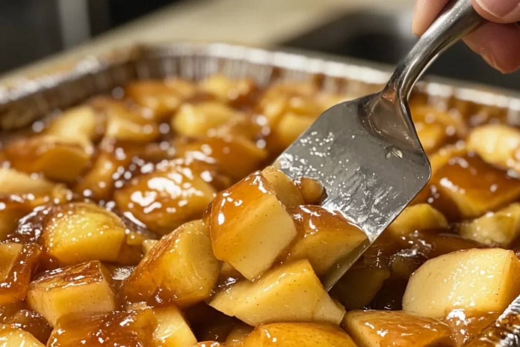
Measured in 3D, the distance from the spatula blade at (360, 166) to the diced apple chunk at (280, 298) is 5.0 cm.
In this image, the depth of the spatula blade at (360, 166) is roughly 24.7 cm.
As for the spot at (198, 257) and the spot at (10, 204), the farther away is the spot at (10, 204).
